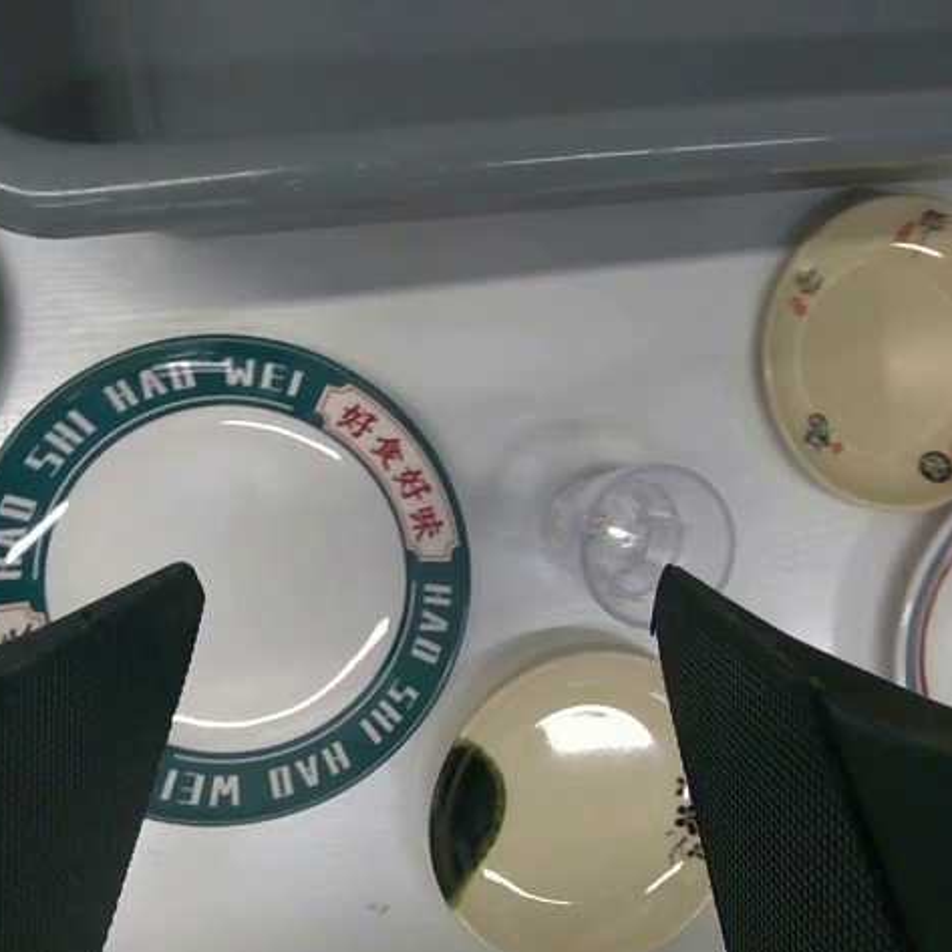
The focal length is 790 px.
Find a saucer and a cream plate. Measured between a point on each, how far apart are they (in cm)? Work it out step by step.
Saucer: pixel (242, 457), depth: about 33.8 cm
Cream plate: pixel (564, 844), depth: about 37.3 cm
Difference in the image plane: about 23.1 cm
Depth difference = 37.3 - 33.8 = 3.5 cm
Straight-line distance = sqrt(difference in the image plane^2 + depth difference^2) = sqrt(23.1^2 + 3.5^2) = 23.4 cm
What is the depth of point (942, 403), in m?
0.40
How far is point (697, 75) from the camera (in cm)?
36.3
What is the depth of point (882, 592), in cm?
40.1
